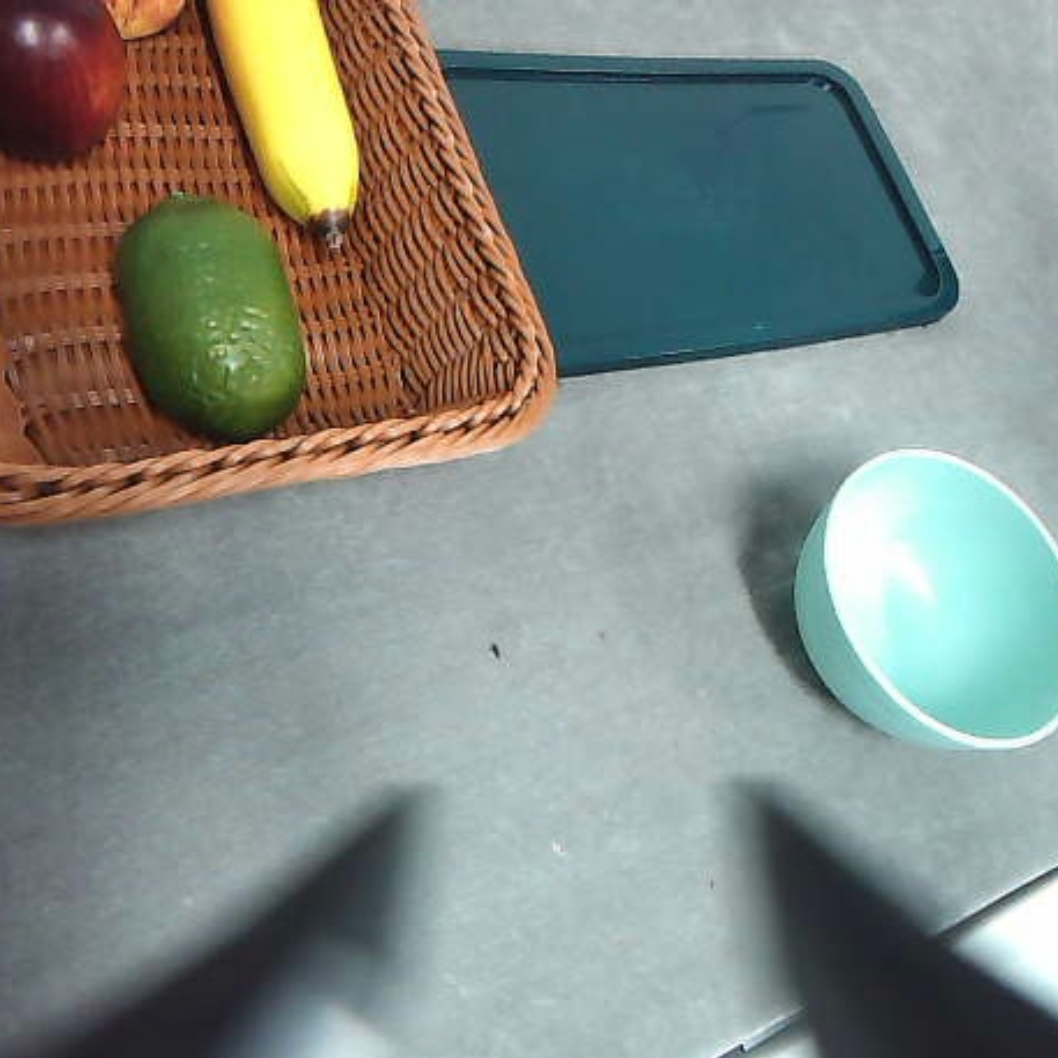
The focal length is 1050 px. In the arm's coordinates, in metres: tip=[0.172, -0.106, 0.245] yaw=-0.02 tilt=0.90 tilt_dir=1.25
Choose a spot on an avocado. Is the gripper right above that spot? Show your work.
Avocado: pixel (214, 316)
Where the gripper would land: (320, 1001)
Error right in the image ≈ -0.062 m
Error up in the image ≈ 0.181 m
Image right, in the arm's axes = (cos(yaw), sin(yaw)) = (cos(-0.02), sin(-0.02)) = (1.000, -0.020)
Image up, in the arm's axes = (-sin(yaw), cos(yaw)) = (0.020, 1.000)
Move = error right × image right + error up × image up = -0.062 × (1.000, -0.020) + 0.181 × (0.020, 1.000) = (-0.058, 0.182) m
Target = tip + move = (0.172, -0.106) + (-0.058, 0.182) = (0.114, 0.076) m
Distance to move = √((-0.058)² + 0.182²) = 0.191 m
Lined up (within 0.02 m)? 0.191 ≥ 0.02, so no
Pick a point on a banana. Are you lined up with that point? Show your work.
Banana: pixel (285, 98)
Where the gripper would land: (320, 1001)
Error right in the image ≈ -0.053 m
Error up in the image ≈ 0.289 m
Image right, in the arm's axes = (cos(yaw), sin(yaw)) = (cos(-0.02), sin(-0.02)) = (1.000, -0.020)
Image up, in the arm's axes = (-sin(yaw), cos(yaw)) = (0.020, 1.000)
Move = error right × image right + error up × image up = -0.053 × (1.000, -0.020) + 0.289 × (0.020, 1.000) = (-0.047, 0.290) m
Target = tip + move = (0.172, -0.106) + (-0.047, 0.290) = (0.125, 0.184) m
Distance to move = √((-0.047)² + 0.290²) = 0.294 m
Lined up (within 0.02 m)? 0.294 ≥ 0.02, so no
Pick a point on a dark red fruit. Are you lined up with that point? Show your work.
Dark red fruit: pixel (24, 65)
Where the gripper would land: (320, 1001)
Error right in the image ≈ -0.129 m
Error up in the image ≈ 0.258 m
Image right, in the arm's axes = (cos(yaw), sin(yaw)) = (cos(-0.02), sin(-0.02)) = (1.000, -0.020)
Image up, in the arm's axes = (-sin(yaw), cos(yaw)) = (0.020, 1.000)
Move = error right × image right + error up × image up = -0.129 × (1.000, -0.020) + 0.258 × (0.020, 1.000) = (-0.124, 0.261) m
Target = tip + move = (0.172, -0.106) + (-0.124, 0.261) = (0.048, 0.155) m
Distance to move = √((-0.124)² + 0.261²) = 0.289 m
Lined up (within 0.02 m)? 0.289 ≥ 0.02, so no
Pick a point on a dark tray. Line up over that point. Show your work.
Dark tray: pixel (695, 207)
Where the gripper would land: (320, 1001)
Error right in the image ≈ 0.135 m
Error up in the image ≈ 0.352 m
Image right, in the arm's axes = (cos(yaw), sin(yaw)) = (cos(-0.02), sin(-0.02)) = (1.000, -0.020)
Image up, in the arm's axes = (-sin(yaw), cos(yaw)) = (0.020, 1.000)
Move = error right × image right + error up × image up = 0.135 × (1.000, -0.020) + 0.352 × (0.020, 1.000) = (0.142, 0.349) m
Target = tip + move = (0.172, -0.106) + (0.142, 0.349) = (0.314, 0.243) m
Distance to move = √(0.142² + 0.349²) = 0.377 m
Already lined up (within 0.02 m)? 0.377 ≥ 0.02, so no
